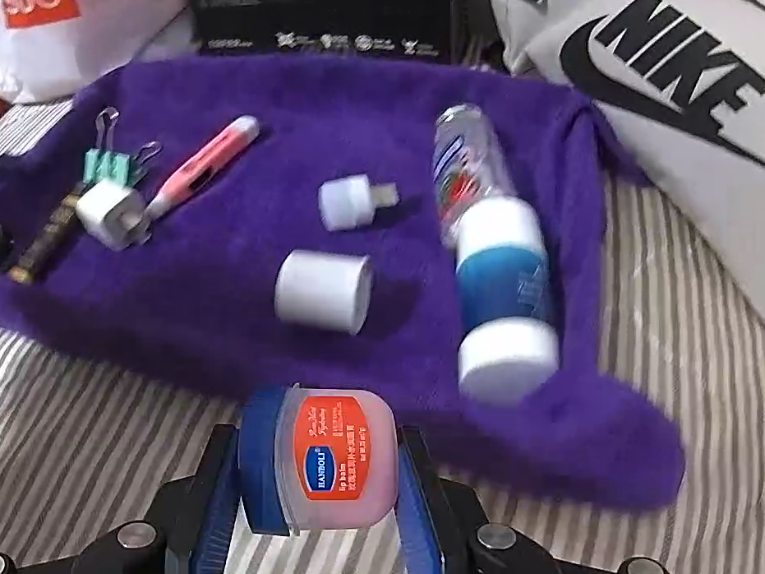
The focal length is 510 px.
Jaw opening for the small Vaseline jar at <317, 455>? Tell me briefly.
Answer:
Best guess: 34 mm.
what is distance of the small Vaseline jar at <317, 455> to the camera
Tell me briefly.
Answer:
It's about 104 mm away.
